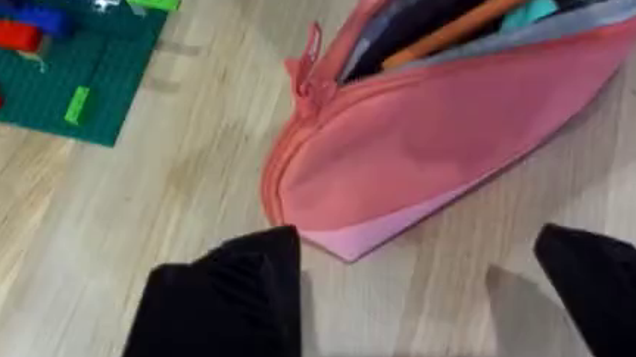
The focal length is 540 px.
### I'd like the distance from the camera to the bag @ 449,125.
The bag @ 449,125 sits about 248mm away.

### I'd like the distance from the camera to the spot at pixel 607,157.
The spot at pixel 607,157 sits about 305mm away.

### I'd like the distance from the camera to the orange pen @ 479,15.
The orange pen @ 479,15 sits about 292mm away.

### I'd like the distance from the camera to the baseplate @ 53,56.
The baseplate @ 53,56 sits about 367mm away.

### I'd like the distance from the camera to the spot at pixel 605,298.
The spot at pixel 605,298 sits about 165mm away.

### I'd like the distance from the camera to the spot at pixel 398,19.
The spot at pixel 398,19 sits about 282mm away.

